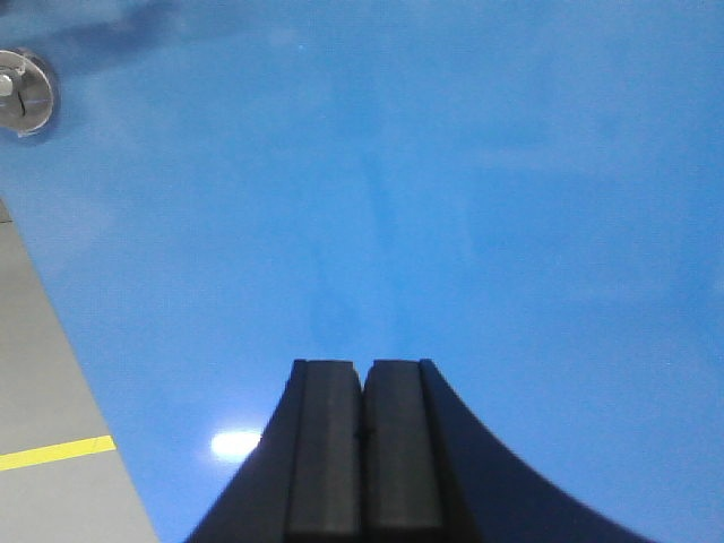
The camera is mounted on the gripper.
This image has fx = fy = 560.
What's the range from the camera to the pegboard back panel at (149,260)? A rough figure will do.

I can't spot any pegboard back panel.

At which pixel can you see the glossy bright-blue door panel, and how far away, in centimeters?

(234,442), 54 cm

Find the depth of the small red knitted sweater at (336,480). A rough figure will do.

I don't see a small red knitted sweater.

